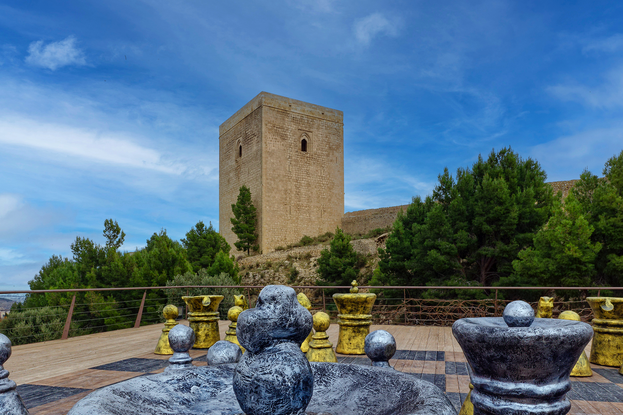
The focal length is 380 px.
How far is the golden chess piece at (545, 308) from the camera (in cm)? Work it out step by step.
Edge pixels: (545, 296), (545, 318)
Actual size ≈ 16.8 cm
Size in pixels = 318 - 296 = 22 px
Distance = focal length × actual size / size in pixels = 380 × 16.8 / 22 = 290.2 cm
